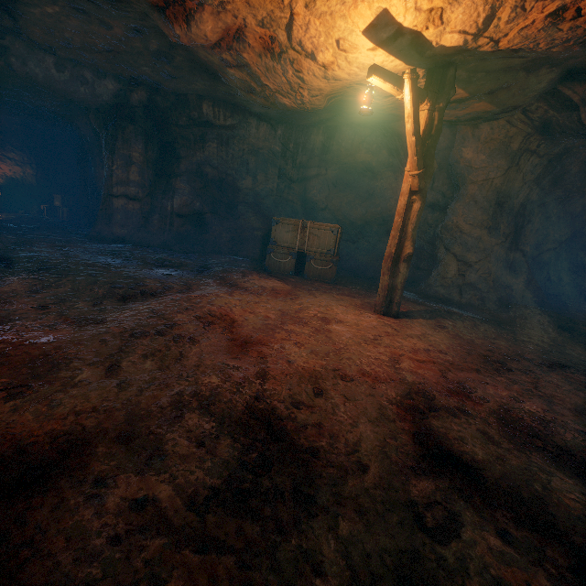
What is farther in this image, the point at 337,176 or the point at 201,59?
the point at 337,176

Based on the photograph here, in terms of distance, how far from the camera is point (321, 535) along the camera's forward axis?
1.60 m

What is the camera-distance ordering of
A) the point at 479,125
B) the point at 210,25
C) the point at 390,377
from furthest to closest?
the point at 479,125, the point at 210,25, the point at 390,377

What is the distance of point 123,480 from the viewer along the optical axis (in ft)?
5.61

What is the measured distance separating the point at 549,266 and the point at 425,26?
12894mm

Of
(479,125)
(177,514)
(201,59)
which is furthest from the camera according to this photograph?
(479,125)

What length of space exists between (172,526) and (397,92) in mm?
6218

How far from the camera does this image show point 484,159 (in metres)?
8.02

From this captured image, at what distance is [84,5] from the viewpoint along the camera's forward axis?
229 inches

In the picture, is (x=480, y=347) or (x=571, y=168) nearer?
(x=480, y=347)

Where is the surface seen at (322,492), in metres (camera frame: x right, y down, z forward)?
(0.19, 1.27, 1.86)

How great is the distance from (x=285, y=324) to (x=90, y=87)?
10021 mm

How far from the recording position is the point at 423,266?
1072 cm

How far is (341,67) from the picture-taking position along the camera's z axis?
5.52m

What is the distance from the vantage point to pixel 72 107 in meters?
10.5

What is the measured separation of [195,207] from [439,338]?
976 cm

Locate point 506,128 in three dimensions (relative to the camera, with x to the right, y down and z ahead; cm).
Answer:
(547, -421, 750)

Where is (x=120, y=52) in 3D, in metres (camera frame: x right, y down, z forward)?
(-4.44, -6.19, 7.54)

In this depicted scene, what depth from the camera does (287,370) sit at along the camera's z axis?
319 cm

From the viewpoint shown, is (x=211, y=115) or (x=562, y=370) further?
(x=211, y=115)

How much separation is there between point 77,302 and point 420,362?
4.99 meters

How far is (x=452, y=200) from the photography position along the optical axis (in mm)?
9383

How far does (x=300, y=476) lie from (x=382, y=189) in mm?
11053
